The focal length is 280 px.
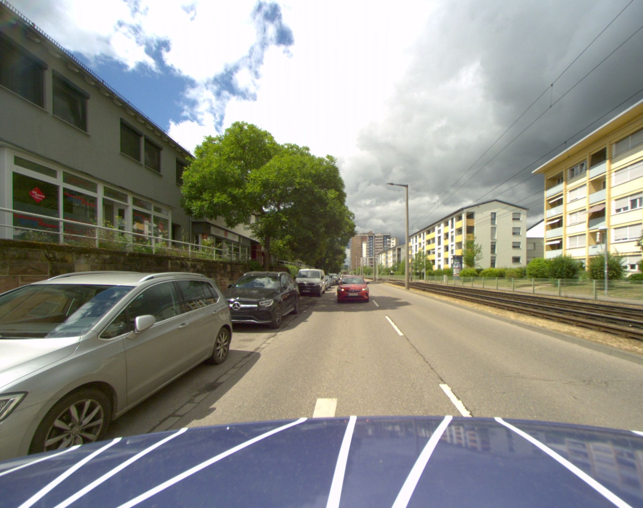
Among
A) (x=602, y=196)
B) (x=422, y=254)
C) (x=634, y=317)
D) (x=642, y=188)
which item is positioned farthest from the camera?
(x=422, y=254)

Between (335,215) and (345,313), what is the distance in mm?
4049

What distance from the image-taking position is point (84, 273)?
5604 millimetres

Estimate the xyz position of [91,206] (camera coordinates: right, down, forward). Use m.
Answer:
(-7.52, -1.52, 10.54)

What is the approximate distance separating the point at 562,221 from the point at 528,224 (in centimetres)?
1904

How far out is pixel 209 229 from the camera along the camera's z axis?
17.8m

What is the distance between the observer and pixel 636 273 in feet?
68.1

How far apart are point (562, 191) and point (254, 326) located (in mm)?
39315

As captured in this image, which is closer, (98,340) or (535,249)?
(98,340)

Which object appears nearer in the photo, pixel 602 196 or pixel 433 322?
pixel 433 322

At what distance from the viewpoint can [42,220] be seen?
12.2m

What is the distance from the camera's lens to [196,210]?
37.6 ft

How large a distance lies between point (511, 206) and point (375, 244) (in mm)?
26170

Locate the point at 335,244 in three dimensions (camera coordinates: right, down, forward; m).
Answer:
(2.38, -1.26, 41.39)

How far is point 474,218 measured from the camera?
50115 mm

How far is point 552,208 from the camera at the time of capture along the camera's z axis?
107 feet

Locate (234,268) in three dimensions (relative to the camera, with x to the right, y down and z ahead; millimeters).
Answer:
(-3440, 605, 11932)

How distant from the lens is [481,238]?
4949 centimetres

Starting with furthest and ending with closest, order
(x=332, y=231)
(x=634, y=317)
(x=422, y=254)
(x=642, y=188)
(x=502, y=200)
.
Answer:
(x=422, y=254) → (x=502, y=200) → (x=642, y=188) → (x=332, y=231) → (x=634, y=317)

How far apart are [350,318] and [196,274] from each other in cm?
530

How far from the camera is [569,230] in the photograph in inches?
1162

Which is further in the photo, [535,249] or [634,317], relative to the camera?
[535,249]

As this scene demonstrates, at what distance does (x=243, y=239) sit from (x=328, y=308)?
1312cm
